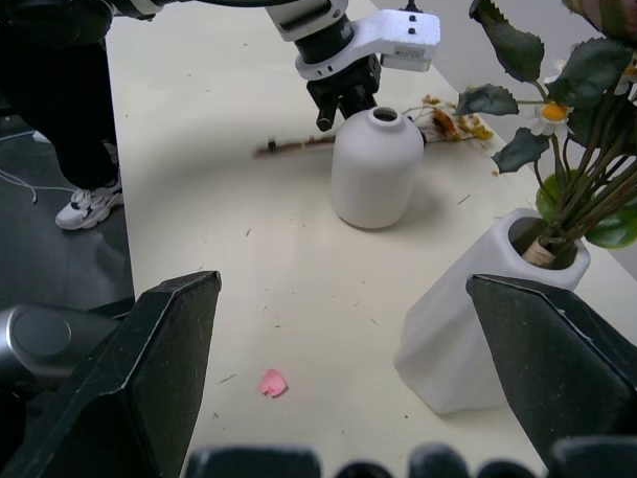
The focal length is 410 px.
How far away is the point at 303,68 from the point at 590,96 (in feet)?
0.803

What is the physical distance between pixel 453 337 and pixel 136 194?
29.7cm

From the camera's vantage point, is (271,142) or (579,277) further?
(271,142)

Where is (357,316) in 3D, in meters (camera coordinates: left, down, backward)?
(-0.029, 0.059, -0.316)

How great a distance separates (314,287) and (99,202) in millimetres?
1120

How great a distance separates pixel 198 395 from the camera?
3.34 inches

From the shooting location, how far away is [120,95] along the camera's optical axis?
0.460 meters

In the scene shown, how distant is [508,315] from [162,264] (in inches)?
11.65

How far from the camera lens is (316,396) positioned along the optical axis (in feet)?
0.903

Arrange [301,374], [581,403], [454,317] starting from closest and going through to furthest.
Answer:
[581,403]
[454,317]
[301,374]

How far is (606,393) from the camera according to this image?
0.201 ft

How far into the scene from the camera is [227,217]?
0.367m

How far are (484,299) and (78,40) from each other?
13.04 inches

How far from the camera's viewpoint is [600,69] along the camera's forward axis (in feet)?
0.470

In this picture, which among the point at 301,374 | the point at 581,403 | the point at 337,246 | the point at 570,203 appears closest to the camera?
the point at 581,403

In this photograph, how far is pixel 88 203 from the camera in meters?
1.214

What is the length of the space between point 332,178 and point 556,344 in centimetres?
30.5

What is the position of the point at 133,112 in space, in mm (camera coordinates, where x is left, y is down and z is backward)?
(201, -137, -444)

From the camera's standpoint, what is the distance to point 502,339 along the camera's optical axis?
3.46 inches

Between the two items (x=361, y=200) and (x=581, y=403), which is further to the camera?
(x=361, y=200)

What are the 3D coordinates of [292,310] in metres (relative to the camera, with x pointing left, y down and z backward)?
(0.020, 0.054, -0.315)

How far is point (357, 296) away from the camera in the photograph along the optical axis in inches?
12.88

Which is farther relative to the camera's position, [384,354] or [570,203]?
[384,354]
